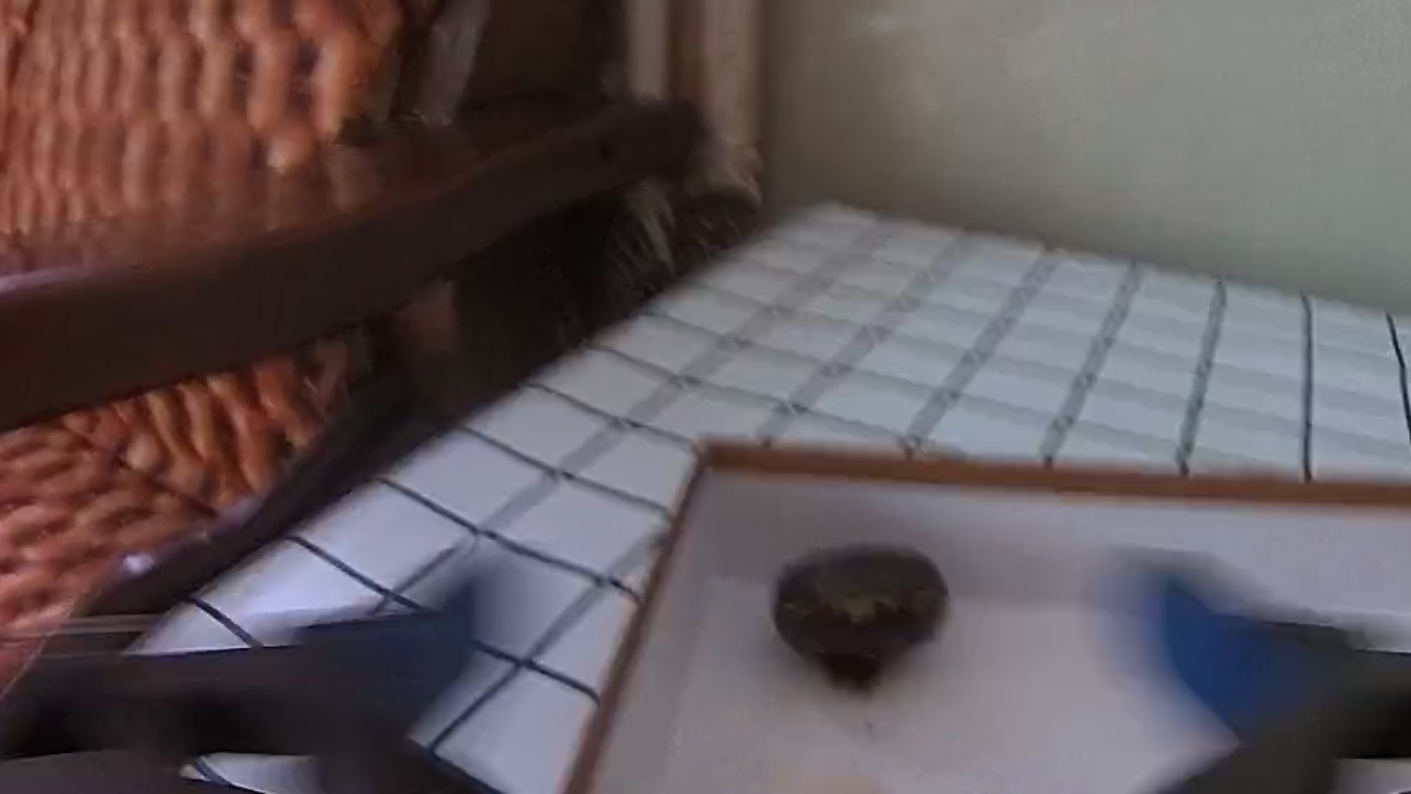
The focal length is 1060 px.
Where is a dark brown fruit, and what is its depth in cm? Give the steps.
Position in the image: (852, 609)
Edge pixels: (797, 650), (919, 555)
Apparent span = sqrt((919 - 797)^2 + (650 - 555)^2) = 155 px
Real span ≈ 3.8 cm
Distance from the camera = focal length * real span / apparent span = 1060 * 3.8 / 155 = 26.0 cm
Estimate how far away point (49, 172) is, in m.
0.625
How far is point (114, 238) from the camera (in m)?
0.316
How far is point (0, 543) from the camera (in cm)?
48.3
